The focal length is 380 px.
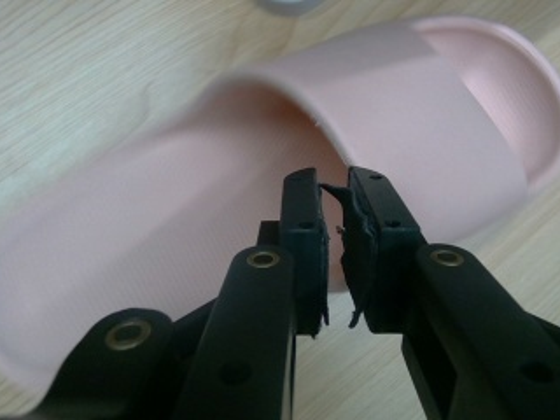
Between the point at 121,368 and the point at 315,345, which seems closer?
the point at 121,368

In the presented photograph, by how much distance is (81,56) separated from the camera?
0.596ft

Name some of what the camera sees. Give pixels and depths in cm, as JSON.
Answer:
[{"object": "slipper", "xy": [153, 217], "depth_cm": 17.7}]

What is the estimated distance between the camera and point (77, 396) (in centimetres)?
5.2

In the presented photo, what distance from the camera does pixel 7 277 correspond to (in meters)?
0.175

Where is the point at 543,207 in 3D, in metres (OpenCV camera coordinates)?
(0.140, -0.001, 0.191)

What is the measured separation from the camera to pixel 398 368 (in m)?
0.182

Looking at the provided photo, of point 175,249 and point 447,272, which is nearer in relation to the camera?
point 447,272

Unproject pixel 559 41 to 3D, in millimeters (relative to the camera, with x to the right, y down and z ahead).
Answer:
(153, -93, 197)

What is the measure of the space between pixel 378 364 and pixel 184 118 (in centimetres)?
15.0

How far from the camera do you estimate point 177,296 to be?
17.6cm

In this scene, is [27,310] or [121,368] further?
[27,310]

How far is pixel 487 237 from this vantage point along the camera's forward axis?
189mm

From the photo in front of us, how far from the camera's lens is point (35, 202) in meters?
0.177

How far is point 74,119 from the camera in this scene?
0.180m

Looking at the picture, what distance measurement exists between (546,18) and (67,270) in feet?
0.908

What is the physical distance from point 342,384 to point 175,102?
0.156m

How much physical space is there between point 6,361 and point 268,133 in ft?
0.492
